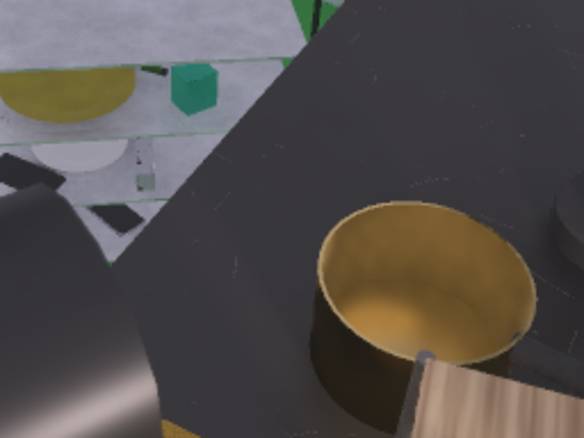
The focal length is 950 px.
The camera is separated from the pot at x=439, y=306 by 0.860 meters.
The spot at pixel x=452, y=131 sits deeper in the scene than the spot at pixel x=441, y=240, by 0.210 meters.
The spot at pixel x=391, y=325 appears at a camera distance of 0.840 meters.
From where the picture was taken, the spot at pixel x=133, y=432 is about 0.229 meters away.
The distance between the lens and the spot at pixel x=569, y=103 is 1.106 meters.
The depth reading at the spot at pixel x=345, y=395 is 0.765 meters.
